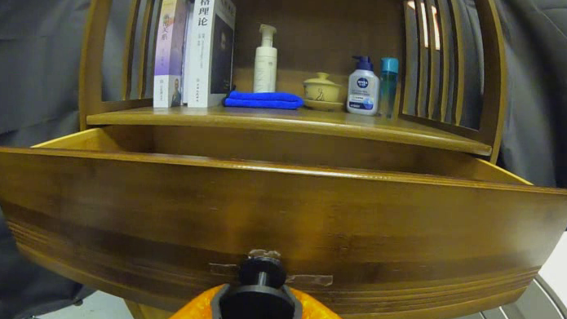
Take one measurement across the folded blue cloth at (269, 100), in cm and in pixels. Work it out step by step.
Real size ~ 13.8 cm
Endpoints: (223, 99), (303, 101)
Size in the image = sqrt((303 - 223)**2 + (101 - 99)**2) = 80 px
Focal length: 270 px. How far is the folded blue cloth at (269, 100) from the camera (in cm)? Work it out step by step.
Depth = focal length * real size / size in the image = 270 * 13.8 / 80 = 46.6 cm
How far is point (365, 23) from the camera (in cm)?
49.3
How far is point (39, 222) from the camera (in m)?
0.162
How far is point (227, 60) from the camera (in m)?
0.480
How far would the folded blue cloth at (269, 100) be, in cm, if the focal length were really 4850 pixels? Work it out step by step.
Depth = focal length * real size / size in the image = 4850 * 13.8 / 80 = 836.6 cm
